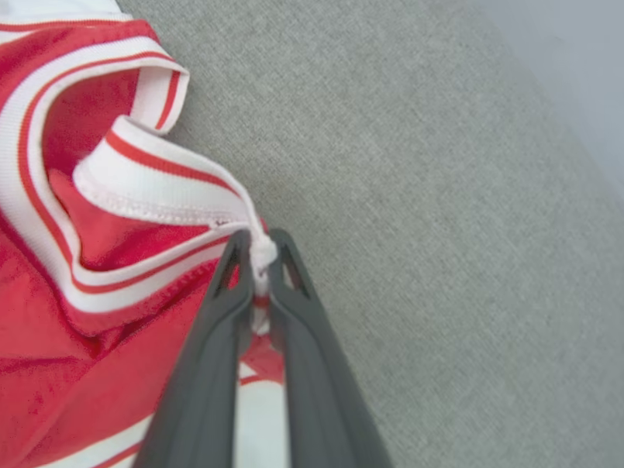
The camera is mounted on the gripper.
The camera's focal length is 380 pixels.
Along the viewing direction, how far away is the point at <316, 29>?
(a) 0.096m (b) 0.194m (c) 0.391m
b

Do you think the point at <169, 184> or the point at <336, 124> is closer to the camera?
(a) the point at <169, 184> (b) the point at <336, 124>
a

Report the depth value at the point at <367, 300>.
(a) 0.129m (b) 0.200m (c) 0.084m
b

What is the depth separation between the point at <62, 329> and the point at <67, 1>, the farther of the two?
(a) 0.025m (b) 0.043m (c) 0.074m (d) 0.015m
a

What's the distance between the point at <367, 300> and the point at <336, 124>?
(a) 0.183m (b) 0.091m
b

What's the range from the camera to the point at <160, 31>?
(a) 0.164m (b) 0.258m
a

